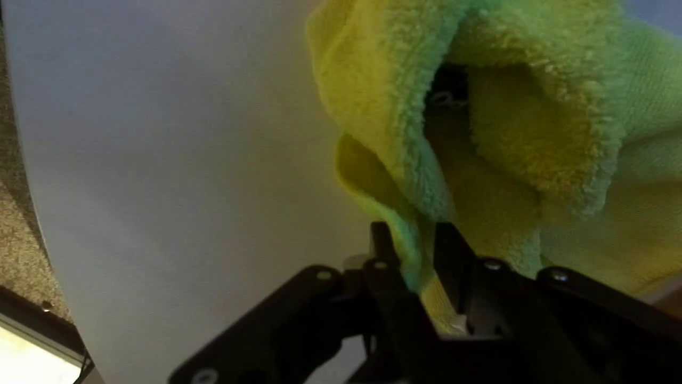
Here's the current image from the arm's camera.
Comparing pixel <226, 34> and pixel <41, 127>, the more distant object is pixel <41, 127>.
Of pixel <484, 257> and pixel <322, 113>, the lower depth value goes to pixel <484, 257>.
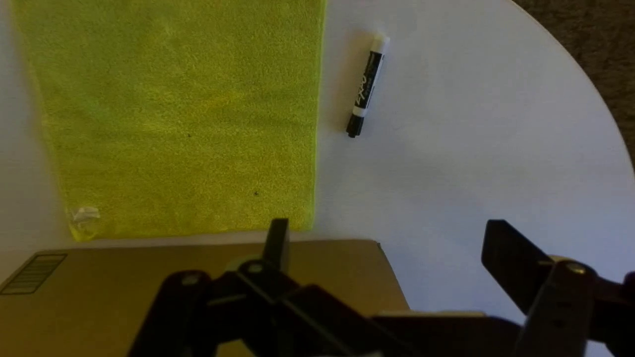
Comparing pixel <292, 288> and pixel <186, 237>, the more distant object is pixel <186, 237>.
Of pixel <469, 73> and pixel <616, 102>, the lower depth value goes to pixel <469, 73>.
